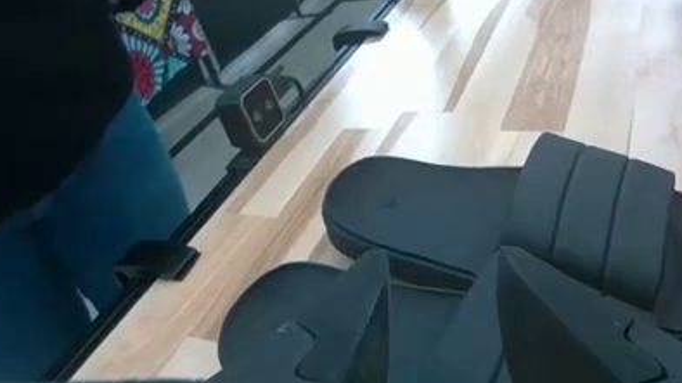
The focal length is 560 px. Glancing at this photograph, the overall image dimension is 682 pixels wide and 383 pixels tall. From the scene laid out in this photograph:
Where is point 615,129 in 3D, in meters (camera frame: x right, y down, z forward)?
(0.190, -0.043, 0.367)

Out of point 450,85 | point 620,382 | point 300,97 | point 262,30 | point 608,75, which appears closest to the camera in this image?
point 620,382

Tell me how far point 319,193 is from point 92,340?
16.8 centimetres

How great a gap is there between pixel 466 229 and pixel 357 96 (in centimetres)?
25.2

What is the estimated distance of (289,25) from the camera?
3.444 m

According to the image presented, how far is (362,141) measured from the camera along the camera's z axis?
1.465 feet

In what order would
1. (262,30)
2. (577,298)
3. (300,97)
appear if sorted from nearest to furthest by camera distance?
(577,298)
(300,97)
(262,30)

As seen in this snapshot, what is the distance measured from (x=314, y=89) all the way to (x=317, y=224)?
212mm

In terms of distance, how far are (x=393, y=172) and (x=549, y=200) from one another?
0.397ft

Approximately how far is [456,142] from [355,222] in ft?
0.424

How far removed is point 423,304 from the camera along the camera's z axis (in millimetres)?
259

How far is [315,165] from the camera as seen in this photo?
0.438m

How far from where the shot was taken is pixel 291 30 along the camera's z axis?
340.9 cm

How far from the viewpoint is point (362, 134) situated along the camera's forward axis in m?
0.454

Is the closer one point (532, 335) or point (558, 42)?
point (532, 335)

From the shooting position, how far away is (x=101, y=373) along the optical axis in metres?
0.325

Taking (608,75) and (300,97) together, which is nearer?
(608,75)

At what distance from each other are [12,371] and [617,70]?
57.0 centimetres

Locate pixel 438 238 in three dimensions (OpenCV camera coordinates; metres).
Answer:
(0.053, 0.024, 0.293)

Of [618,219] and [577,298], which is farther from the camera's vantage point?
[618,219]

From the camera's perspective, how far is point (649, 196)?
0.242 meters

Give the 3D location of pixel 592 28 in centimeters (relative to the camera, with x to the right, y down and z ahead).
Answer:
(23.7, -15.3, 49.7)

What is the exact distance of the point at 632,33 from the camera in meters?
0.468
